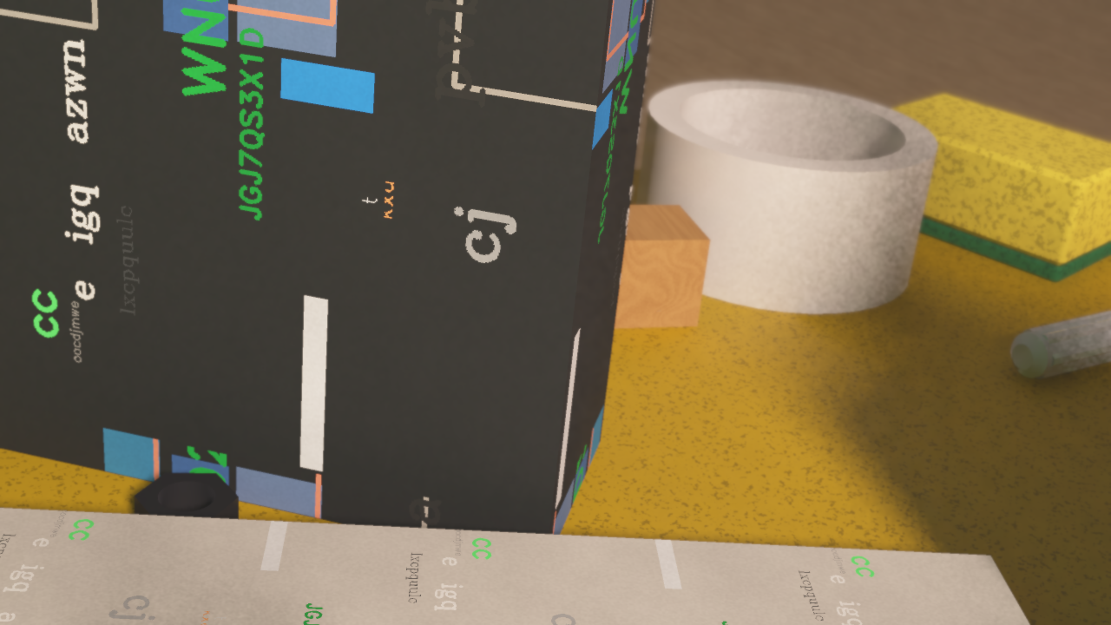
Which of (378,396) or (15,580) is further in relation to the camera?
(378,396)

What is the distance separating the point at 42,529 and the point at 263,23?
0.110 m

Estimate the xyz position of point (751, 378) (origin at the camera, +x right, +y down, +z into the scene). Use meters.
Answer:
(0.056, 0.019, 0.414)

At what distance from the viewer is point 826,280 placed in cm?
45.5

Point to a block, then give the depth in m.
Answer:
(661, 268), 0.430 m

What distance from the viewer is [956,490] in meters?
0.368

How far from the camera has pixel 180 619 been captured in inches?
10.50

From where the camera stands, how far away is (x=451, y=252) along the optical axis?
29.3 cm

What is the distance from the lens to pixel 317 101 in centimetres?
28.7

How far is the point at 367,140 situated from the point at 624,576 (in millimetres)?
102

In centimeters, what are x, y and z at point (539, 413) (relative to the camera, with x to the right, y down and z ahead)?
(-0.3, 2.1, 30.3)

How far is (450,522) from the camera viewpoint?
319 mm

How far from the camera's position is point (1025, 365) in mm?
427

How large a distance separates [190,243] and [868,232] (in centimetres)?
22.9

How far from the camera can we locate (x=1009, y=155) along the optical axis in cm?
50.6

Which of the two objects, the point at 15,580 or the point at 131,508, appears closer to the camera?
the point at 15,580

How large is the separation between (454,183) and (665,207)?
0.174m
